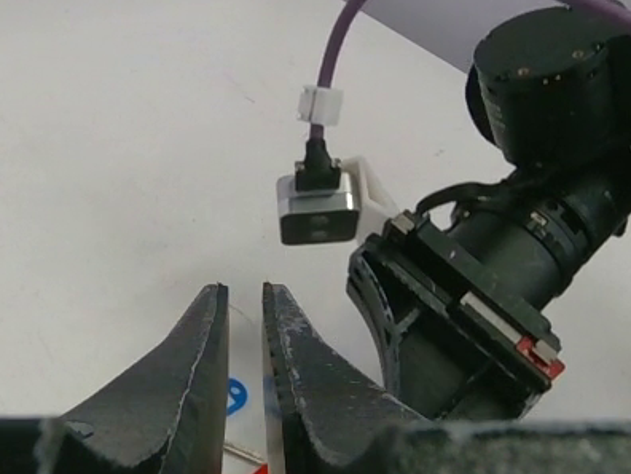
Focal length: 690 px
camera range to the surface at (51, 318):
41 cm
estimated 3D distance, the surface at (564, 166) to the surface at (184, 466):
29 cm
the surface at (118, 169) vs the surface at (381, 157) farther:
the surface at (381, 157)
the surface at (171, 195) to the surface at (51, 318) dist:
15 cm
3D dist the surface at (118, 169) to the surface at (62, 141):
5 cm
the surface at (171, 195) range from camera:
52 cm
